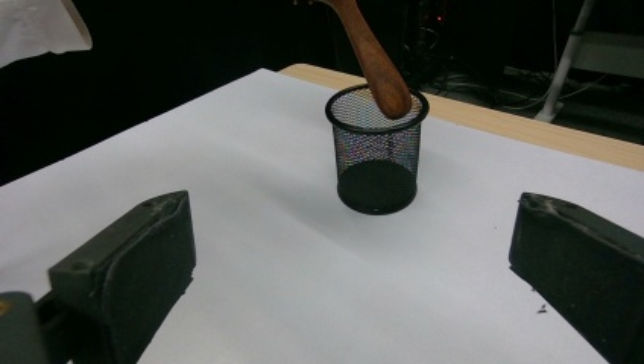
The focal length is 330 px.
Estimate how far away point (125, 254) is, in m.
0.06
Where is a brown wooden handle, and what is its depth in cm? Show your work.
Pixel: (388, 87)
Edge pixels: (358, 60), (382, 47)
Apparent span = √((382 - 358)² + (60 - 47)²) = 27 px
Real span ≈ 2.1 cm
Depth = focal length × real span / apparent span = 330 × 2.1 / 27 = 25.7 cm
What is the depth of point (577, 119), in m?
1.50
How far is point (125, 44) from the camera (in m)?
0.78
